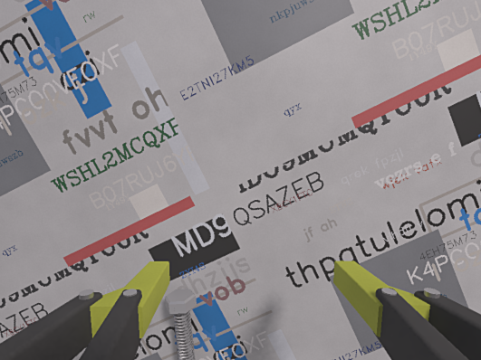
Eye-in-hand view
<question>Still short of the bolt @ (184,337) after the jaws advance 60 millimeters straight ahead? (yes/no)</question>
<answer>no</answer>
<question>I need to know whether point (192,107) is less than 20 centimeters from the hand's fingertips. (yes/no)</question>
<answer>yes</answer>
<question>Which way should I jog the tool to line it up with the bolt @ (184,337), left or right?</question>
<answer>left</answer>
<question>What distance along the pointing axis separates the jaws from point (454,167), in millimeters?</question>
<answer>53 millimeters</answer>
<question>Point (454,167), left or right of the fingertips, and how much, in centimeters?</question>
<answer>right by 13.8 centimeters</answer>
